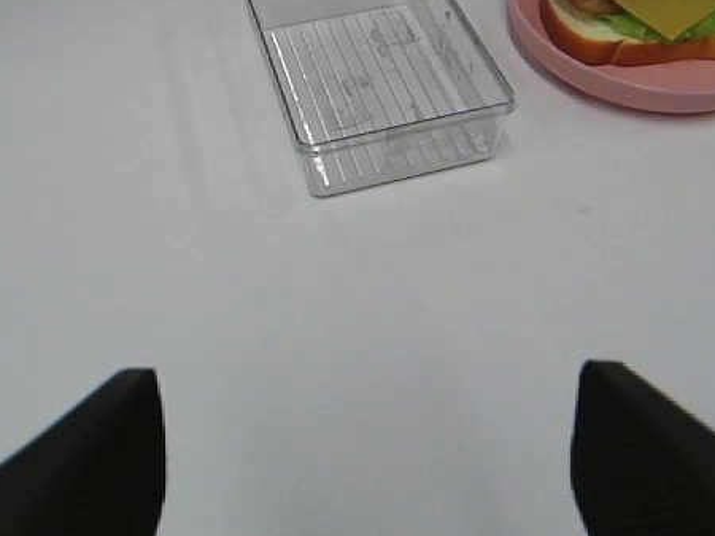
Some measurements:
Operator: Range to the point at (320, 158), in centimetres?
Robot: I'd say 44.7 cm.
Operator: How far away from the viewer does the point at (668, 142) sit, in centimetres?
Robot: Somewhere near 49.5 cm.
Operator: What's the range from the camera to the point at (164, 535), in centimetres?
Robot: 35.6 cm or so.
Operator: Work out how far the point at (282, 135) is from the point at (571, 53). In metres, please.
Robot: approx 0.209 m
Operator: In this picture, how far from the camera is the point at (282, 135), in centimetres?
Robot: Close to 50.3 cm.
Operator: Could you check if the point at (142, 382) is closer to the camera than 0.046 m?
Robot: nope
